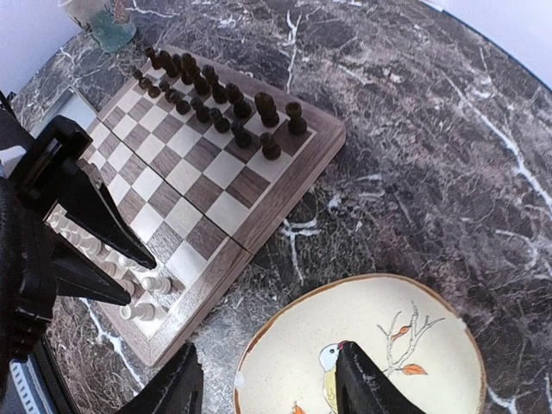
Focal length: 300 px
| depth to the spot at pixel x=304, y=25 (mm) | 346 |
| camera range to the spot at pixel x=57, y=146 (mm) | 122 |
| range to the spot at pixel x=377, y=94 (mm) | 288 |
